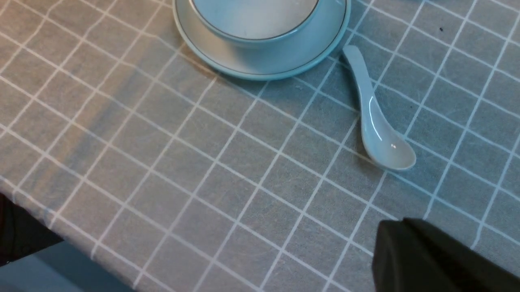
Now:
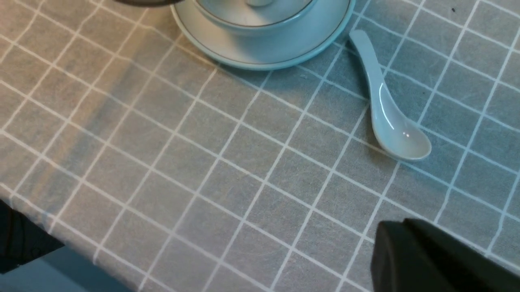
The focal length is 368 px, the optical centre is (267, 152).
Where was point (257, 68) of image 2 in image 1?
[255, 78]
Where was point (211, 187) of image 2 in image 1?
[207, 189]
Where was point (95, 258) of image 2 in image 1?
[92, 254]
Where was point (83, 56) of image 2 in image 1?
[89, 61]
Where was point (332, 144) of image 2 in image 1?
[324, 153]
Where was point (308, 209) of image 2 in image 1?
[298, 213]
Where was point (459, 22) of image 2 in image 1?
[446, 41]
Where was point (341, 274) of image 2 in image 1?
[327, 276]
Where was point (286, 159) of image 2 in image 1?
[280, 165]
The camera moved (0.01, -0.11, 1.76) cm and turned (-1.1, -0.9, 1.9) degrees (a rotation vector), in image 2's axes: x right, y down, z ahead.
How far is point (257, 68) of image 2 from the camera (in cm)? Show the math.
In image 1: (255, 78)
Lens distortion: small
Without the rotation = (255, 78) rotated by (1.1, 0.9, -1.9) degrees = (258, 71)
Disparity in y = 71 - 68 = 3 px, too small to triangulate
Depth ≈ 34.1 cm
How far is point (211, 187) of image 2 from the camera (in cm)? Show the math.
In image 1: (207, 189)
Lens distortion: small
Without the rotation = (207, 189) rotated by (1.1, 0.9, -1.9) degrees = (214, 184)
Disparity in x = 214 - 211 = 3 px, too small to triangulate
Depth ≈ 32.8 cm
